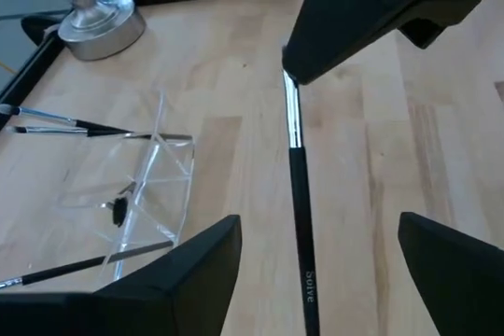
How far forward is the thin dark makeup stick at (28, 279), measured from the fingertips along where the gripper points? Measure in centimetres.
Along where the gripper points, the separation between its tips and the thin dark makeup stick at (28, 279) is 6 cm.
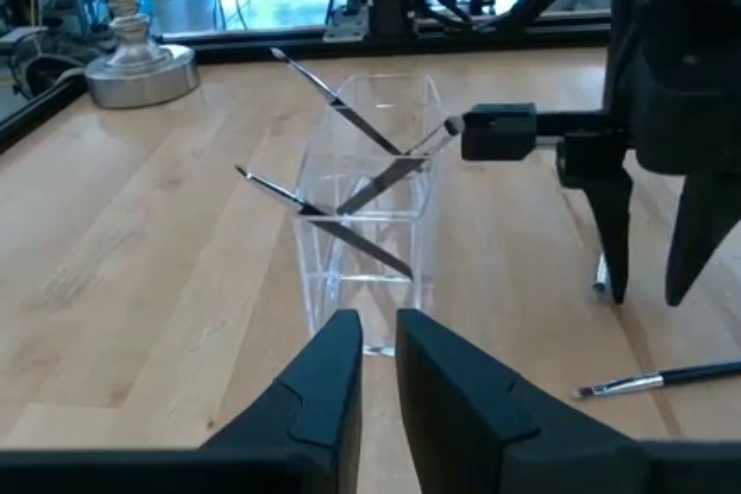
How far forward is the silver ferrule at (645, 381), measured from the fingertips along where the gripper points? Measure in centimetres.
Along where the gripper points, the separation between its tips and the silver ferrule at (645, 381) is 10 cm.
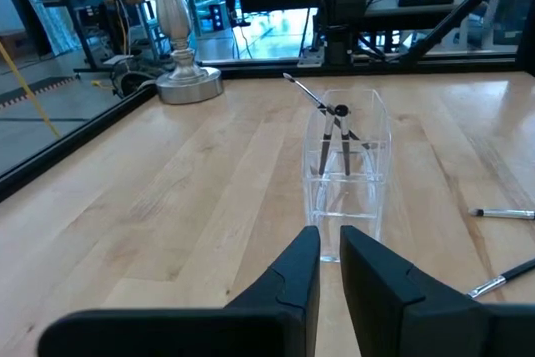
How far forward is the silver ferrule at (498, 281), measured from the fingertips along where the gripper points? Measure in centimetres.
Along where the gripper points, the separation between its tips and the silver ferrule at (498, 281) is 9 cm.
